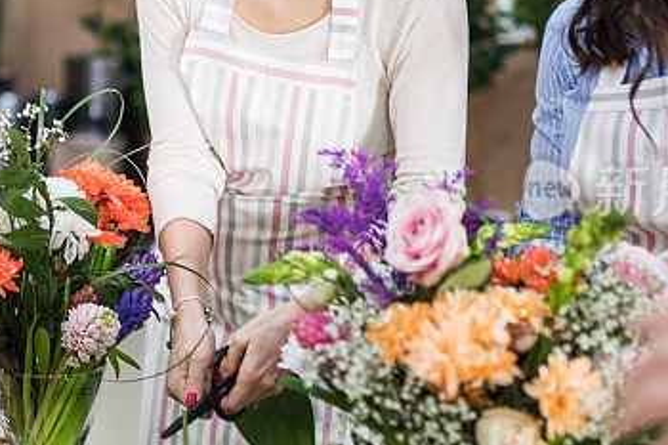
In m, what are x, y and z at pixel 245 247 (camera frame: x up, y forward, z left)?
(-0.04, 1.81, 0.13)

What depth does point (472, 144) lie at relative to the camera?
5166 millimetres

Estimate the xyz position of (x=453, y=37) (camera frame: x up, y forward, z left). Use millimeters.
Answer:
(243, 1649, -155)

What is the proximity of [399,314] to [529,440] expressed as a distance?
0.12m

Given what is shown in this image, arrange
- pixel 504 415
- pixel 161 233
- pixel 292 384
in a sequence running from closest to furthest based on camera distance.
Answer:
pixel 504 415 → pixel 292 384 → pixel 161 233

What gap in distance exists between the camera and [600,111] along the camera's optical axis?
1604mm

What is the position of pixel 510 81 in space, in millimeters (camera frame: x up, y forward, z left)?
(579, 5182, -715)

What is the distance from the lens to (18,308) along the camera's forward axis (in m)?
1.26

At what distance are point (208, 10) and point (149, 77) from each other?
0.13 meters

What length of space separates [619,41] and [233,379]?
0.67 meters

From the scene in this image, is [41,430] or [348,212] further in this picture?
[41,430]

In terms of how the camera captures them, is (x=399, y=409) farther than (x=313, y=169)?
No

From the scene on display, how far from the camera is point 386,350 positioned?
89 cm

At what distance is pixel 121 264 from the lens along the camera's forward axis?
1.33 meters

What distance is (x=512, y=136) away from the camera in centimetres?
519

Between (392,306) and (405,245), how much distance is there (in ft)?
0.15

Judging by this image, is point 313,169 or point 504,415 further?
point 313,169

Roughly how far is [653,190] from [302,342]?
731mm

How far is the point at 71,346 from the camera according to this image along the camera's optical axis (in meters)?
1.24

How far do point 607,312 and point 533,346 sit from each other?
0.06m

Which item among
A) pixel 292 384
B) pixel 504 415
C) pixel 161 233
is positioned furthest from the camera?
pixel 161 233

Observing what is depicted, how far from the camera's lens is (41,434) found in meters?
1.31

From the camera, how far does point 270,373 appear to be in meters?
1.32
